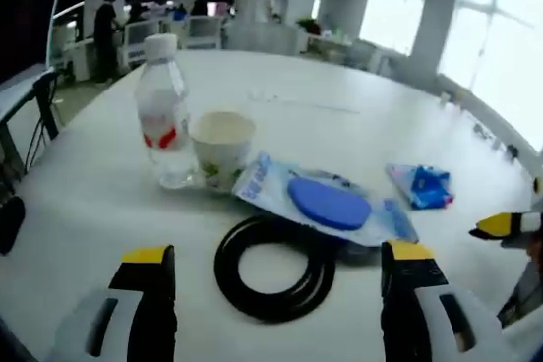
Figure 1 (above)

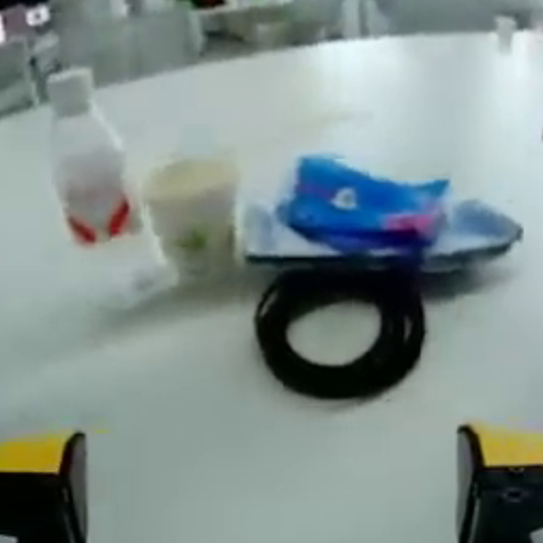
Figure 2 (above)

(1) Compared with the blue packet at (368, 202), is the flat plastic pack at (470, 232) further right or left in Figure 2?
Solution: Right
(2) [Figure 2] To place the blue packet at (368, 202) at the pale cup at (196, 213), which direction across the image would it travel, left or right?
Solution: Left
